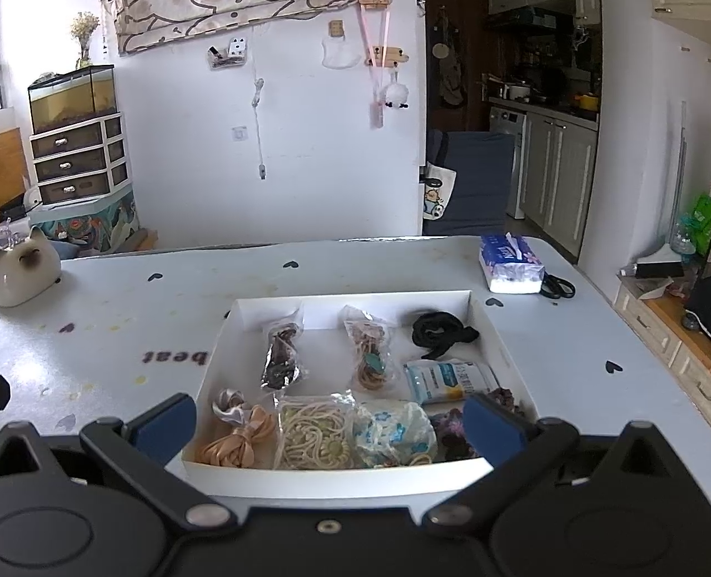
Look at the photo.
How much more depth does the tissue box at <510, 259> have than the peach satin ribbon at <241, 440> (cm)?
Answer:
25.8 cm
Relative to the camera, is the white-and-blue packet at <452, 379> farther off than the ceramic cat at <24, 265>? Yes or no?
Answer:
no
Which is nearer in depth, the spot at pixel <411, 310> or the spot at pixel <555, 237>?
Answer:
the spot at pixel <411, 310>
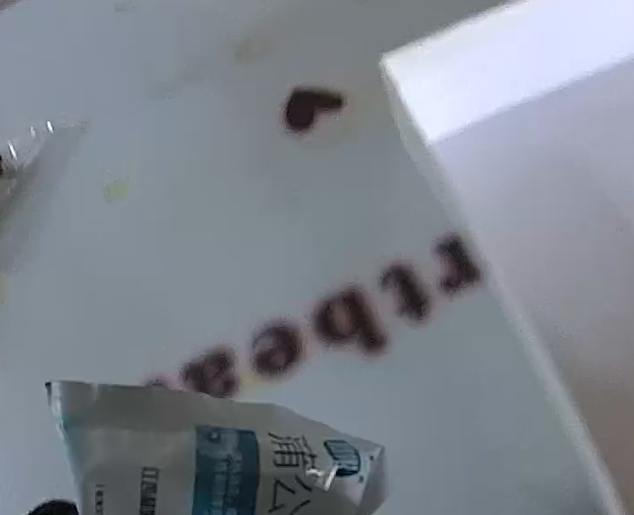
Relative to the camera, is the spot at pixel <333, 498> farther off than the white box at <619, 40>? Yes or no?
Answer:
no
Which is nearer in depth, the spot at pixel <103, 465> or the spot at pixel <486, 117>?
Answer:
the spot at pixel <103, 465>
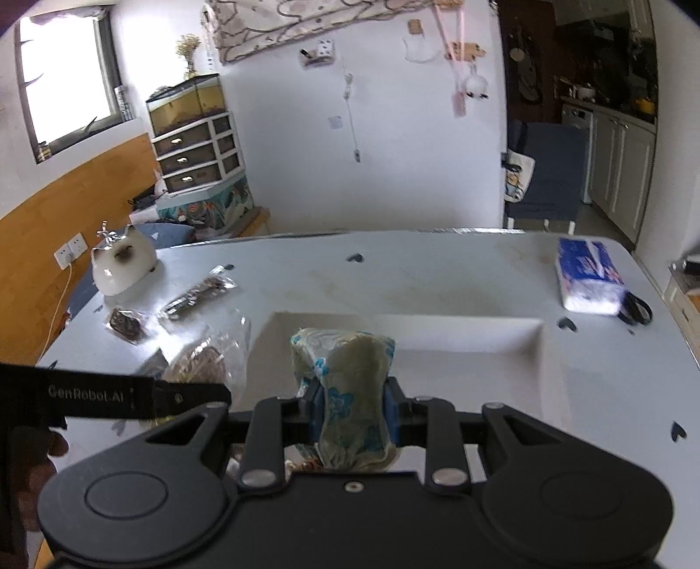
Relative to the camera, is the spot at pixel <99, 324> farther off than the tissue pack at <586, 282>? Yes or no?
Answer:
yes
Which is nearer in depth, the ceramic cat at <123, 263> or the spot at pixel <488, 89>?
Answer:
the ceramic cat at <123, 263>
